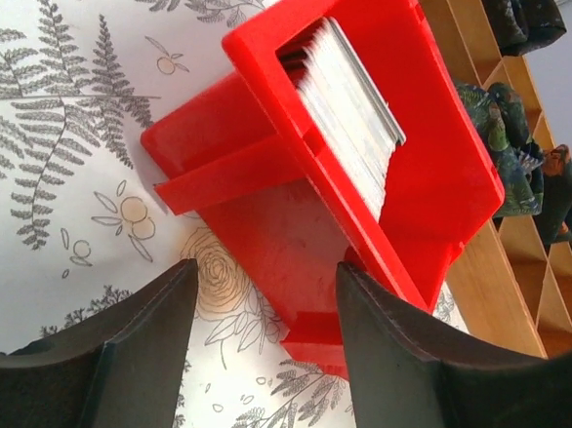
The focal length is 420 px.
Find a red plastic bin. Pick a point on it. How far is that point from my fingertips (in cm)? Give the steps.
Where the fingertips would meet: at (267, 266), depth ~ 14.9 cm
Red plastic bin: at (238, 149), depth ~ 13.2 cm
Forward = object depth - fingertip depth = 13.2 - 14.9 = -1.7 cm
Right of the fingertips ~ -0.9 cm
Down from the fingertips ~ -3.9 cm
Total distance = sqrt(forward**2 + right**2 + down**2) = sqrt((-1.7)**2 + (-0.9)**2 + (-3.9)**2) = 4.3 cm
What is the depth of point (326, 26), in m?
0.14
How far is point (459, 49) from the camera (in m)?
0.31
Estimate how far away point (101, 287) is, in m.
0.14
